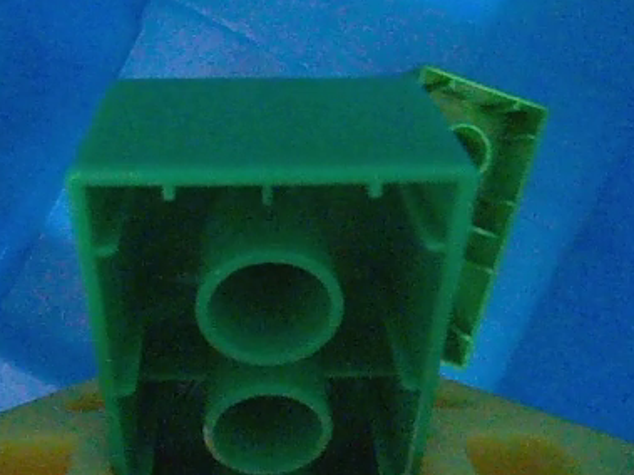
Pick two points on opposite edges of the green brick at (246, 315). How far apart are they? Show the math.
Actual size ≈ 3.1 cm
Endpoints: (91, 315), (449, 315)
Size in the image = 449 - 91 = 358 px
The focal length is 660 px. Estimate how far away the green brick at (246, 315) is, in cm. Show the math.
Distance = focal length * actual size / size in the image = 660 * 3.1 / 358 = 5.7 cm
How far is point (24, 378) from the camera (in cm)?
16.5
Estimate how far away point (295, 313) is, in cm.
6.5
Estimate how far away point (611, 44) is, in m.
0.17
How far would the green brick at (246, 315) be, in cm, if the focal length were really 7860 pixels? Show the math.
Distance = focal length * actual size / size in the image = 7860 * 3.1 / 358 = 68.1 cm
